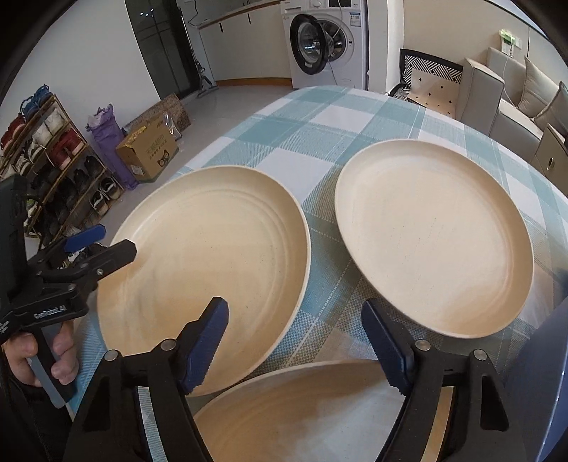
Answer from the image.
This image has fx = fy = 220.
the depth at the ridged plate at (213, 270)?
16.5 cm or so.
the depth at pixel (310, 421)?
9.6 cm or so.
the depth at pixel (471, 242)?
14.6 cm or so.
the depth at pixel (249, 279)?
15.5 cm or so.
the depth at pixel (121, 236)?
17.2 cm or so.
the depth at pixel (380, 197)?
18.0 cm or so.
